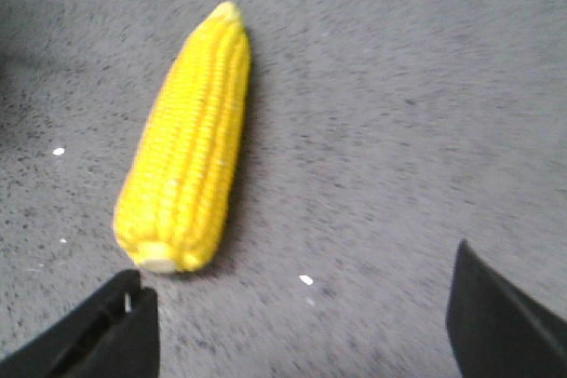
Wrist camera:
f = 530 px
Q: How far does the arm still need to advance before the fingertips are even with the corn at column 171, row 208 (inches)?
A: That'd be 4.6 inches.
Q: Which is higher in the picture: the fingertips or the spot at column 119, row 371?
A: In the picture, the fingertips appear higher than the spot at column 119, row 371.
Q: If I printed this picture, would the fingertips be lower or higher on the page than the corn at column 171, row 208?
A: The fingertips are lower in the picture.
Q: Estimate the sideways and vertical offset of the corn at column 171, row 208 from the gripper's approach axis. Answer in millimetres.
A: It's 57 millimetres left and 34 millimetres down in the gripper's frame.
